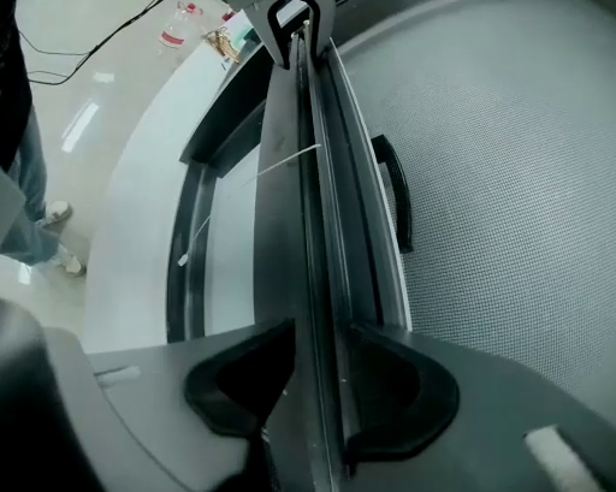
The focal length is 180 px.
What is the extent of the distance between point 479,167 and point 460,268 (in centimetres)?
10.6

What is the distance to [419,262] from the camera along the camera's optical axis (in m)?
0.161

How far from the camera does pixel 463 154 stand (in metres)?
0.139

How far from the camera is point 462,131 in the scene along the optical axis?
13.9 cm

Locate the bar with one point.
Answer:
[317, 173]

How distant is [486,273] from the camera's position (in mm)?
119

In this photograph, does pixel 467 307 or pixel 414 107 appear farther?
pixel 414 107

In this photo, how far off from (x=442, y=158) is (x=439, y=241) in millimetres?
93

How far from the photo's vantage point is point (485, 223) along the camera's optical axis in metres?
0.124

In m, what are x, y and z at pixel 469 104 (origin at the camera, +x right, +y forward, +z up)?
(0.192, 0.131, 0.169)

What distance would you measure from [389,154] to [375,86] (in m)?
0.180

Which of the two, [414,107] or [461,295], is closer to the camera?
[461,295]

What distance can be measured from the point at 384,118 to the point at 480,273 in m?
0.224

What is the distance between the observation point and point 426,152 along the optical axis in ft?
0.541

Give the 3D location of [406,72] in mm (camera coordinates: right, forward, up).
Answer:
(148, 187, 268)

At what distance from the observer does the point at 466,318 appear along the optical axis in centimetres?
12.5

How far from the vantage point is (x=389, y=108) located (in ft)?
0.653
